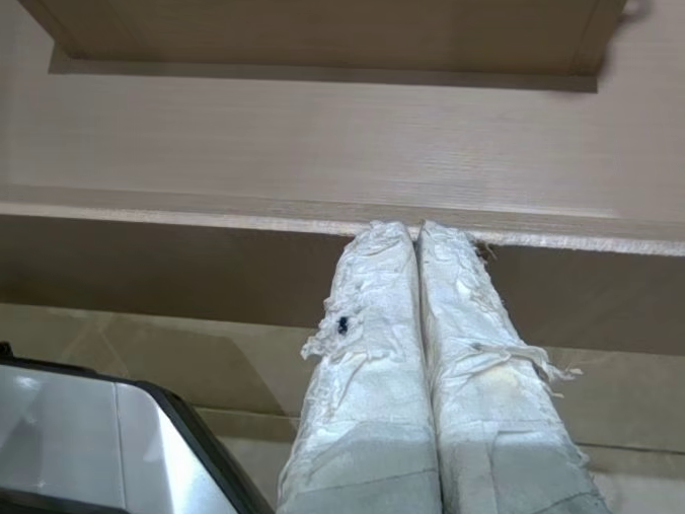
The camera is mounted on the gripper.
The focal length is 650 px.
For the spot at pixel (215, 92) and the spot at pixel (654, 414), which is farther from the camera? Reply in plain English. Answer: The spot at pixel (654, 414), by depth.
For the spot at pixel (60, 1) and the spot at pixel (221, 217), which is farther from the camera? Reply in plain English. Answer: The spot at pixel (60, 1), by depth.
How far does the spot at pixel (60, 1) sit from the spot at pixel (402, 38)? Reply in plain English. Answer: About 240 mm.
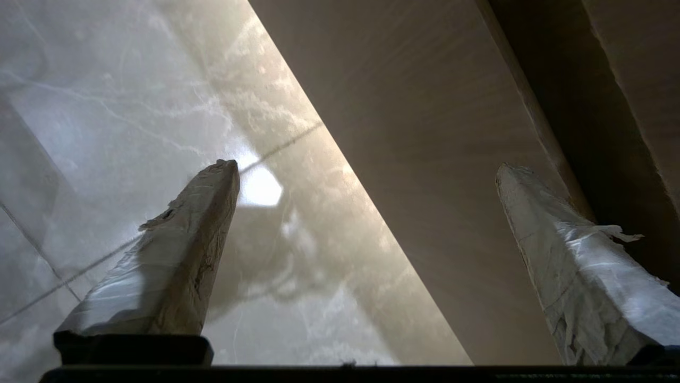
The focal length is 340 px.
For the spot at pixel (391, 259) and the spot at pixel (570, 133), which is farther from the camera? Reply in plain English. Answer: The spot at pixel (391, 259), by depth.
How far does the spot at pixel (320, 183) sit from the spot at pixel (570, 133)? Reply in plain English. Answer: About 416 mm.
